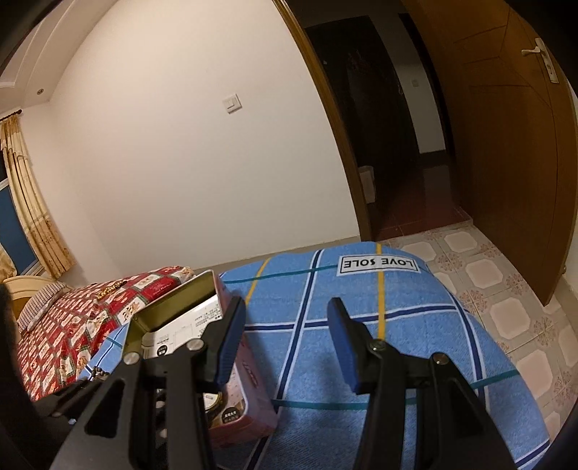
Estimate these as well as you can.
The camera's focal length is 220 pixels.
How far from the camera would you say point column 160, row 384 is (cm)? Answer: 6 cm or so.
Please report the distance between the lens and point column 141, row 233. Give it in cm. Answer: Roughly 156 cm from the viewpoint.
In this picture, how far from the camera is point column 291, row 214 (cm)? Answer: I'd estimate 128 cm.
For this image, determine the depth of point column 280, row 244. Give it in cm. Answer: Approximately 140 cm.
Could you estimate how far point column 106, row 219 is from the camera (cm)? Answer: 157 cm from the camera.
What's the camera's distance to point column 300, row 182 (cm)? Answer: 116 cm or so.
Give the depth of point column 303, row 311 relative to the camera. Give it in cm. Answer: I'd estimate 22 cm.
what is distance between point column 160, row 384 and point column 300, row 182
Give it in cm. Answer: 118 cm or so.
